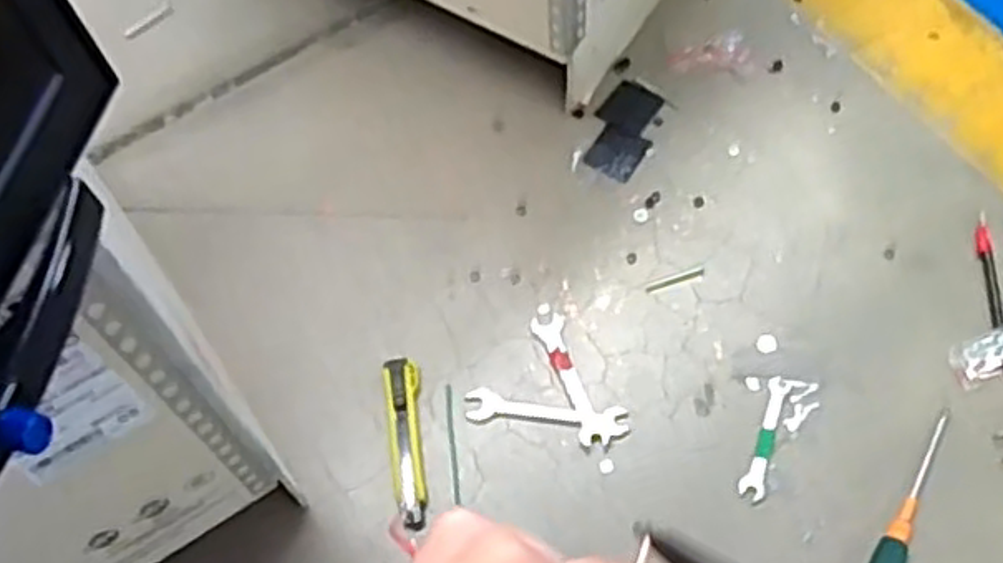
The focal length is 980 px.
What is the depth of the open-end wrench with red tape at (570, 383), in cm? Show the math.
Edges: (539, 307), (600, 448)
True size across the line of sight ≈ 14.1 cm
Size in the image = √((600 - 539)² + (448 - 307)²) = 154 px
Depth = focal length · true size / size in the image = 980 · 14.1 / 154 = 89.7 cm
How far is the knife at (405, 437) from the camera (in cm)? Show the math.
Edges: (400, 357), (412, 541)
True size across the line of sight ≈ 16.5 cm
Size in the image = √((412 - 400)² + (541 - 357)²) = 184 px
Depth = focal length · true size / size in the image = 980 · 16.5 / 184 = 87.9 cm
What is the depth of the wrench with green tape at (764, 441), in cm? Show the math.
Edges: (784, 380), (747, 502)
True size across the line of sight ≈ 11.3 cm
Size in the image = √((784 - 747)² + (502 - 380)²) = 127 px
Depth = focal length · true size / size in the image = 980 · 11.3 / 127 = 87.2 cm
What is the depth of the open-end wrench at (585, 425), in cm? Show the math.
Edges: (462, 405), (630, 430)
True size across the line of sight ≈ 15.3 cm
Size in the image = √((630 - 462)² + (430 - 405)²) = 170 px
Depth = focal length · true size / size in the image = 980 · 15.3 / 170 = 88.2 cm
